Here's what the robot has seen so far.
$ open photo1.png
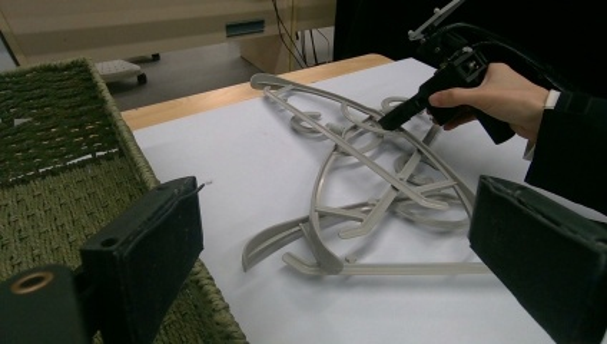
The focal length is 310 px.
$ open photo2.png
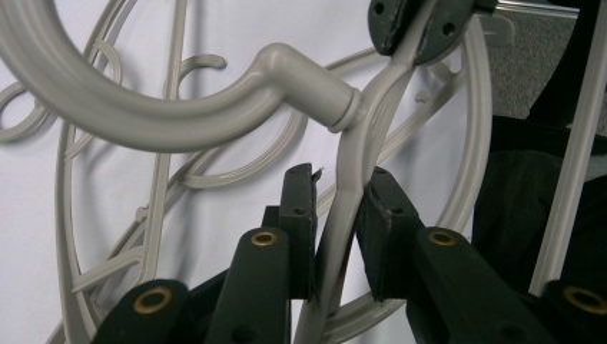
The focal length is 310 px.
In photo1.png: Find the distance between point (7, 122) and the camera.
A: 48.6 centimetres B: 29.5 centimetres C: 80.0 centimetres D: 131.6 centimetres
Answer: B
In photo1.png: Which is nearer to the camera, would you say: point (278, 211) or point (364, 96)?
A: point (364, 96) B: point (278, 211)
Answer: B
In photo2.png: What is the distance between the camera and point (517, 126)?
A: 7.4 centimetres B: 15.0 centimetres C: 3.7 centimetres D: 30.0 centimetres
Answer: D
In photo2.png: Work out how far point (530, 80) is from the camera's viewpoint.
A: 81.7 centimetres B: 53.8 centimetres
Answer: A
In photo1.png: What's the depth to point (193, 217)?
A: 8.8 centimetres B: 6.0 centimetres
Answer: A
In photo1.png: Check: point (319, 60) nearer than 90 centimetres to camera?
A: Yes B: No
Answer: B
